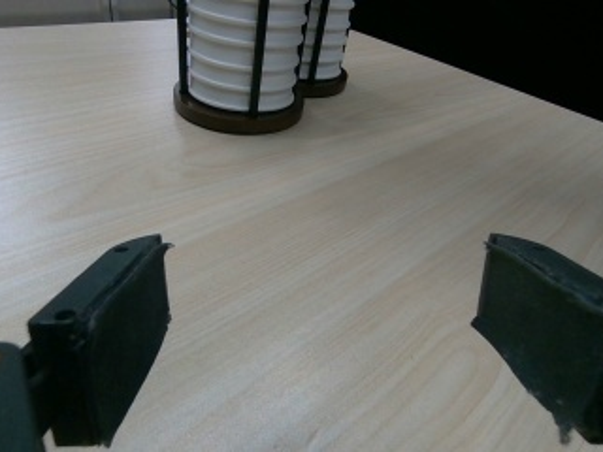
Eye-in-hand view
Q1. What is the distance between the camera and the holder @ (238, 104)?
A1. roughly 298 millimeters

Q2. Any idea how far point (93, 106) is from the holder @ (238, 104)?
A2. roughly 115 millimeters

Q3. how far away is point (219, 396) from the camera in this shot
A3. roughly 144 millimeters

Q4. distance camera point (517, 96)
A4. roughly 465 millimeters

Q5. Point (89, 66) farther than point (323, 351) by?
A5. roughly 208 millimeters

